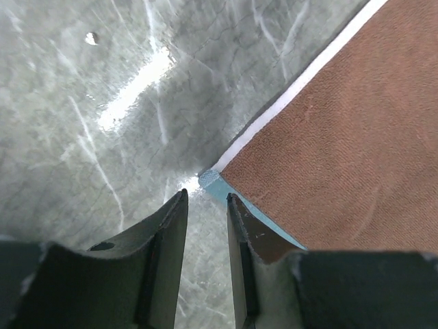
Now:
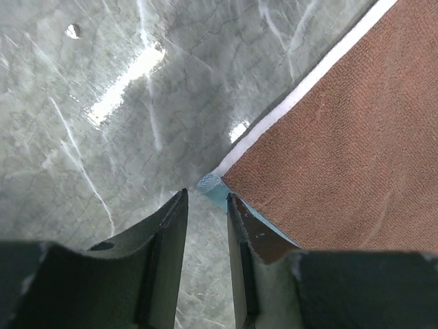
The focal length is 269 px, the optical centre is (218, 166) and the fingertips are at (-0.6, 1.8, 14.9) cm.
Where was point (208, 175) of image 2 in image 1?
[207, 171]
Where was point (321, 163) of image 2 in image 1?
[311, 160]
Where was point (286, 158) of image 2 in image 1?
[279, 155]
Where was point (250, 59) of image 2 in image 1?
[247, 62]
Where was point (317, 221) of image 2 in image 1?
[310, 214]
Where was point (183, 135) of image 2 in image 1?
[187, 130]
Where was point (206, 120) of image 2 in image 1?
[207, 117]
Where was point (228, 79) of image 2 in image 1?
[227, 79]
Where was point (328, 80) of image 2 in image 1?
[315, 84]
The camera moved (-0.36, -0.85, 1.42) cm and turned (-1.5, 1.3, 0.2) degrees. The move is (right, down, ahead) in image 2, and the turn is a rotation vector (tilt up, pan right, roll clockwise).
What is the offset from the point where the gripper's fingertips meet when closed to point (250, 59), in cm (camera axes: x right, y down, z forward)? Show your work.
Same point in image 1: (247, 62)
Lens distortion: small
With the camera's turn undone = (247, 62) rotated by (1.5, -1.3, -0.2) degrees = (241, 54)
Disparity in x = 241 - 250 = -9 px, too small to triangulate
Depth ~ 13.2 cm
Right of the camera = (x - centre x) * depth / focal length = (250 - 218) * 13.2 / 269 = 1.6 cm
Down from the camera = (y - centre y) * depth / focal length = (59 - 166) * 13.2 / 269 = -5.3 cm
From the fingertips = (right, down, depth) - fingertips = (1.6, -5.3, 13.2) - (-0.6, 1.8, 14.9) = (2.2, -7.1, -1.7) cm
Between the fingers? no
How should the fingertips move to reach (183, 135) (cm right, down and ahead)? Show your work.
Same point in image 1: (187, 130)
Lens distortion: small
With the camera's turn undone = (187, 130) rotated by (1.5, -1.3, -0.2) degrees = (181, 123)
Disparity in y = 123 - 135 = -12 px
Pixels from centre = 123 - 166 = -43 px
Depth = (focal length * move down - pixels from centre * move ahead) / disparity = (269 * (-0.85) - (-43) * 1.42) / (-12) = (-228.65 - (-61.06)) / (-12) = -167.59 / (-12) = 14.0 cm
Right of the camera = (x - centre x) * depth / focal length = (183 - 218) * 14.0 / 269 = -1.8 cm
Down from the camera = (y - centre y) * depth / focal length = (135 - 166) * 14.0 / 269 = -1.6 cm
From the fingertips = (right, down, depth) - fingertips = (-1.8, -1.6, 14.0) - (-0.6, 1.8, 14.9) = (-1.2, -3.4, -0.9) cm
Between the fingers? no
